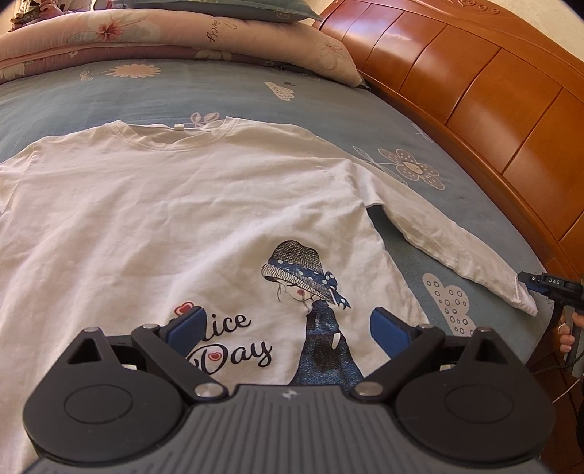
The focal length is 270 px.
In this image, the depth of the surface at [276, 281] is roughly 0.237 metres.
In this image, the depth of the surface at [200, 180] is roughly 0.298 metres.
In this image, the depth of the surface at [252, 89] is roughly 0.564 metres.
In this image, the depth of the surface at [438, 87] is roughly 0.722 metres.
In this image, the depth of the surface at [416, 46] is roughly 0.759 metres.
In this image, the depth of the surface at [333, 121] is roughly 0.558 metres.
